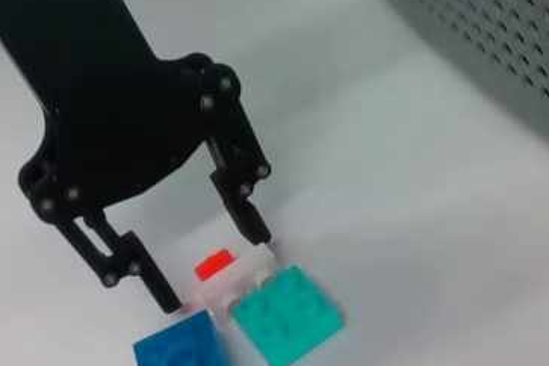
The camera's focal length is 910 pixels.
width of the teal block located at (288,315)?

~31 mm

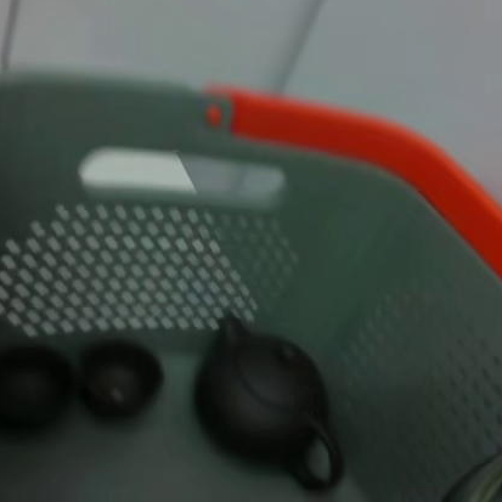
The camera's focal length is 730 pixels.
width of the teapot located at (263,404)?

~83 mm

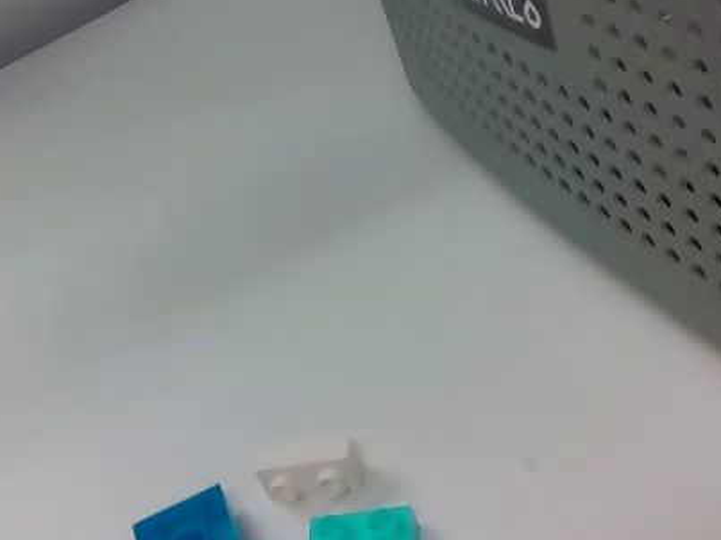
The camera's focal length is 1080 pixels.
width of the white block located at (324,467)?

~17 mm

